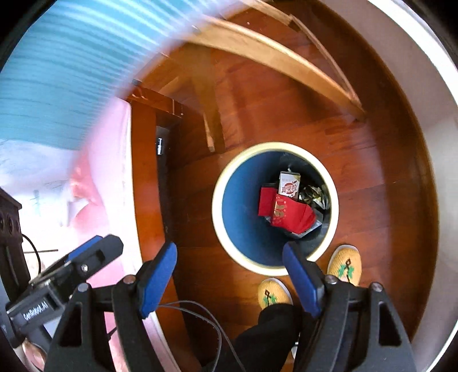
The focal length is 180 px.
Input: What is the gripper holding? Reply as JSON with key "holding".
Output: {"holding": null}
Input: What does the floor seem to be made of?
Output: The floor seems to be made of brown wood or a wood-look material.
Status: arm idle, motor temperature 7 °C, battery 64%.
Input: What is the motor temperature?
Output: 7 °C
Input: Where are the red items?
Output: The red items are inside the round basin on the floor.
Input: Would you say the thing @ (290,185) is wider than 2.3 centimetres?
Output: yes
